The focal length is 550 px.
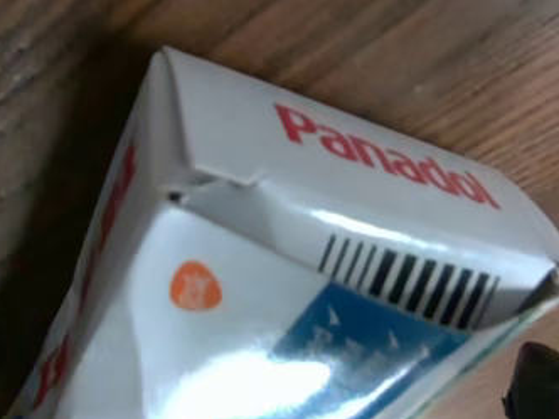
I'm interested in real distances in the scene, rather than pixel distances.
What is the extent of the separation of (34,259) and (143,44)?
4.0 centimetres

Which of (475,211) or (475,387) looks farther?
(475,387)

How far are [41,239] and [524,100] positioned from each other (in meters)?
0.071

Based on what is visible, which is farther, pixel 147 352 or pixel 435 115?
pixel 435 115

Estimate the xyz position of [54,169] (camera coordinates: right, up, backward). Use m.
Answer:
(-0.030, 0.005, -0.070)

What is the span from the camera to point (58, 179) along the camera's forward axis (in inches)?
2.82

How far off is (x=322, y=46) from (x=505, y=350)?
9.1 cm

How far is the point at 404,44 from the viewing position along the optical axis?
0.067 metres

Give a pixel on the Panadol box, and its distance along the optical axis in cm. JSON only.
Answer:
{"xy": [300, 300], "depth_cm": 5.2}

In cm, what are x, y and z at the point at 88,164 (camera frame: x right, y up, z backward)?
(-2.5, 0.6, -7.1)

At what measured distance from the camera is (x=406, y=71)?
6.9cm

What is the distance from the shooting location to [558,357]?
0.088 metres

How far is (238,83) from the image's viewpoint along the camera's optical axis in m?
0.061

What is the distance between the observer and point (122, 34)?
0.195 ft

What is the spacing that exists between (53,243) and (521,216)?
6.5 centimetres

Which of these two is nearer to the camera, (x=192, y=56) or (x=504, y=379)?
(x=192, y=56)

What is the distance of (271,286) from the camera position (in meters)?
0.050

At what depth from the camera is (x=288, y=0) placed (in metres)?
0.060
